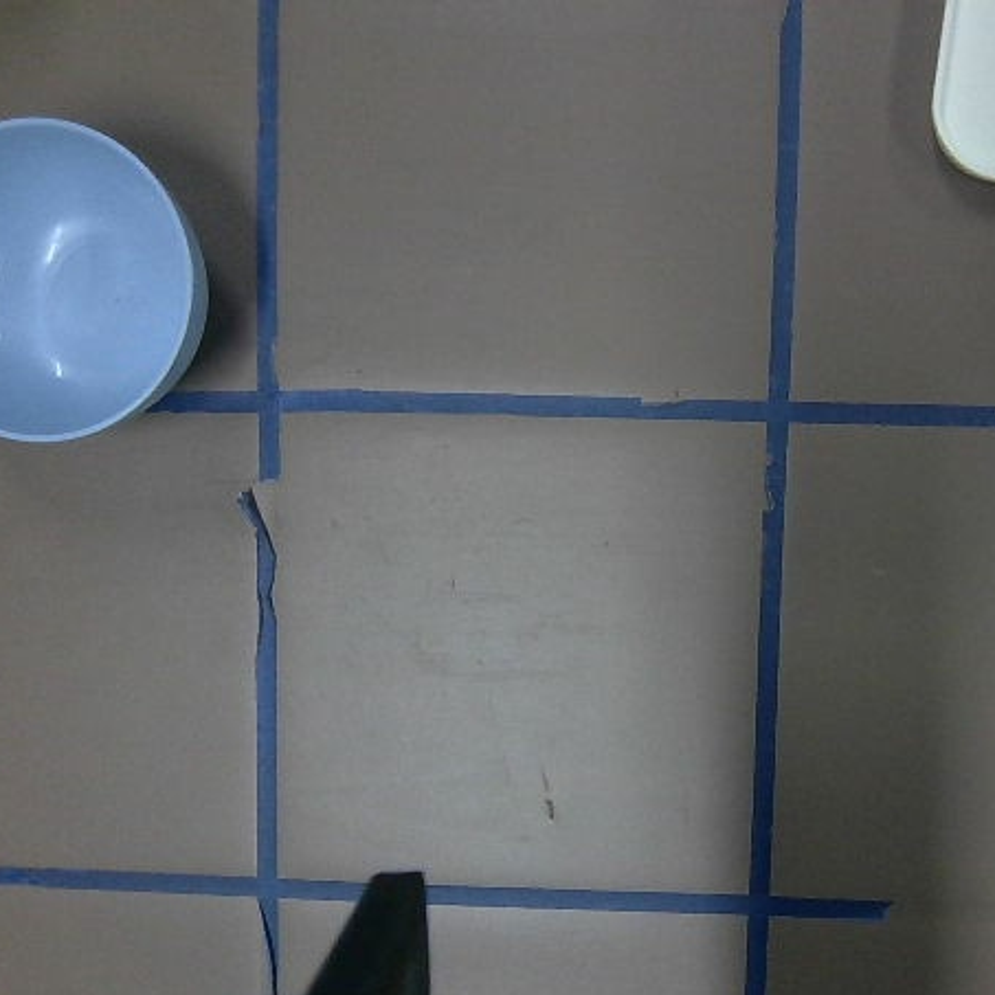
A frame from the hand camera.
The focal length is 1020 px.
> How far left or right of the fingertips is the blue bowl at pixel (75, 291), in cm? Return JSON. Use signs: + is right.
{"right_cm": -28.0}
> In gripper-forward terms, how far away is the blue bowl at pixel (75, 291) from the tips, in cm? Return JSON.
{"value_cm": 32.4}
